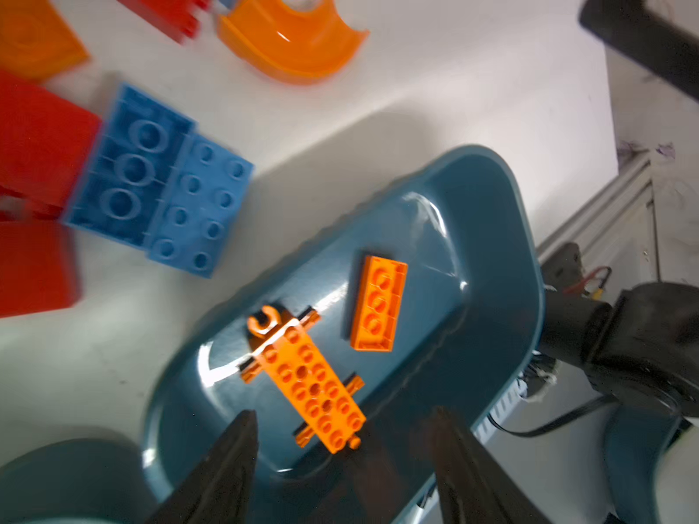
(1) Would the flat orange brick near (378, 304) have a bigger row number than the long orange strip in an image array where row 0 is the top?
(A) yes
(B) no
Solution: (B)
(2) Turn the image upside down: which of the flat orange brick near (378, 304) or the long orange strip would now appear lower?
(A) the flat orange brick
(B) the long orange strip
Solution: (A)
